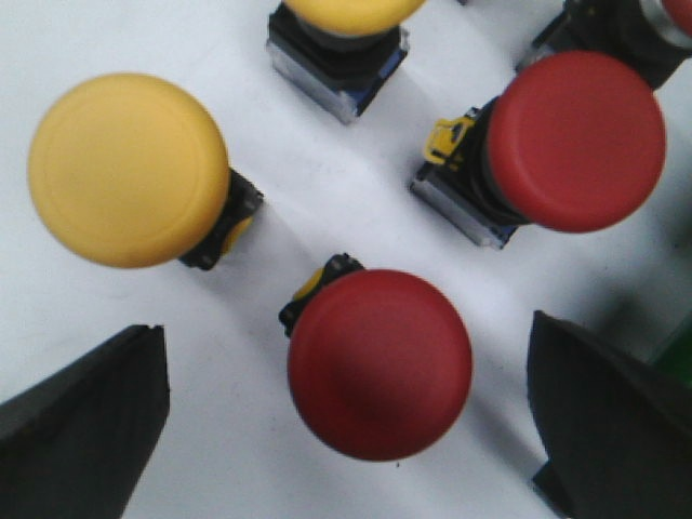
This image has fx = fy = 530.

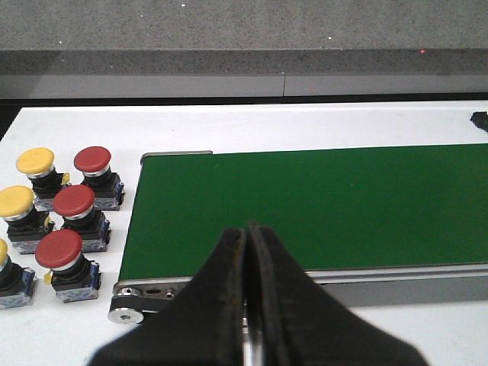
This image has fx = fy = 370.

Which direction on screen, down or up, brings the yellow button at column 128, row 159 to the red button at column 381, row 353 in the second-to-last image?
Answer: down
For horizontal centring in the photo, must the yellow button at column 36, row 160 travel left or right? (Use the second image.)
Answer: right
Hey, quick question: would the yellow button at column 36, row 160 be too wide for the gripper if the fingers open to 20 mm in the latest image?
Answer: yes
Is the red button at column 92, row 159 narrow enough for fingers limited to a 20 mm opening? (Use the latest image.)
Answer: no
